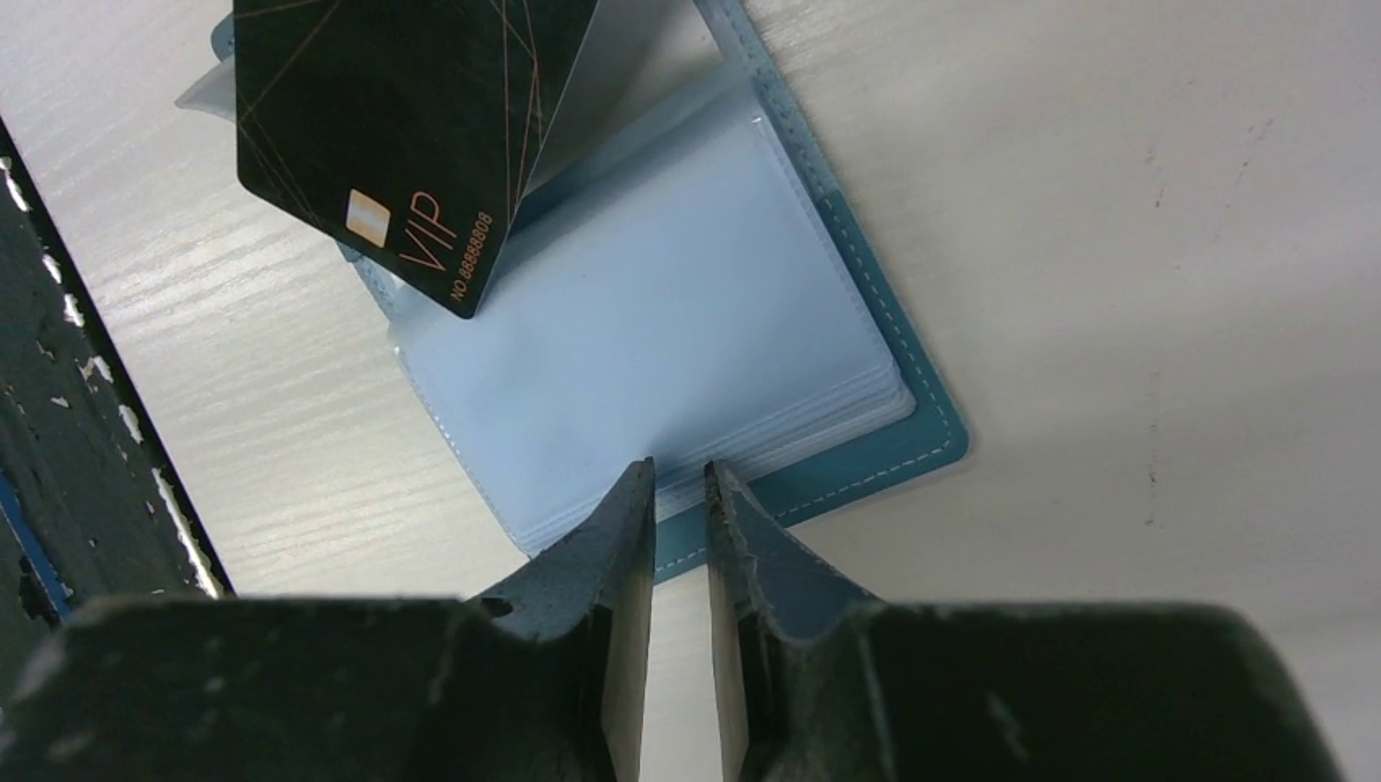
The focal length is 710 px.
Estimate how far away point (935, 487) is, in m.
0.146
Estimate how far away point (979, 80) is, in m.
0.127
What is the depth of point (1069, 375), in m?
0.135
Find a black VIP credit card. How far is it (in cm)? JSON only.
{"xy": [407, 131], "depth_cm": 12.5}
